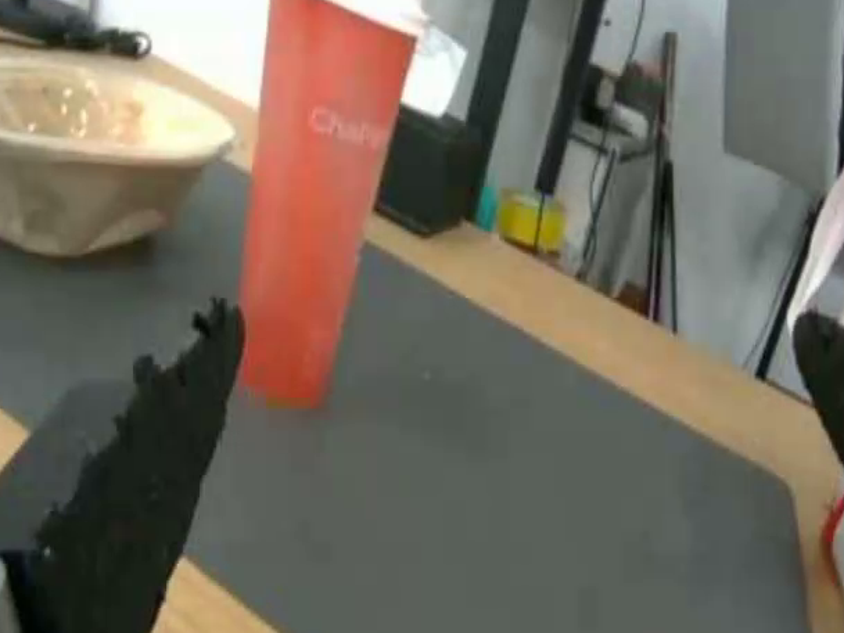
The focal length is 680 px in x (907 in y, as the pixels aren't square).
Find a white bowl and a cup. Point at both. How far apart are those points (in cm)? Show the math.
White bowl: at (75, 159), depth ≈ 38.9 cm
Cup: at (334, 63), depth ≈ 32.5 cm
Gap in the image plane ≈ 16.5 cm
Depth gap = 38.9 - 32.5 = 6.4 cm
Distance = √(gap in the image plane² + depth gap²) = √(16.5² + 6.4²) = 17.7 cm
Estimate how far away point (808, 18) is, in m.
1.497
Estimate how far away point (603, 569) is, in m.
0.376
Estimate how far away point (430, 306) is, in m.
0.549
